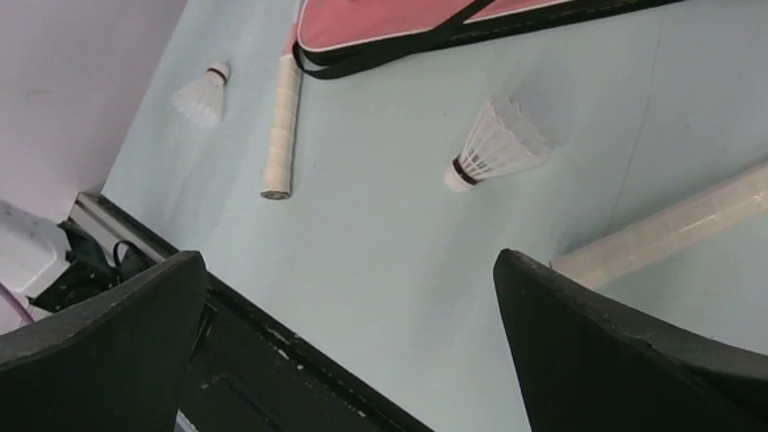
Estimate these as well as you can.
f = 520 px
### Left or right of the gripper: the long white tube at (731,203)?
right

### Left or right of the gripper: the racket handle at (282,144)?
left

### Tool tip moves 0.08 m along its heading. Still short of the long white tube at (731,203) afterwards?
Yes.

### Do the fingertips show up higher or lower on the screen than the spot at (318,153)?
Lower.

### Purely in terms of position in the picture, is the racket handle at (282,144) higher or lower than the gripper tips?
Higher.

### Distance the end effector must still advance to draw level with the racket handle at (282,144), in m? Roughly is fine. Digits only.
0.30

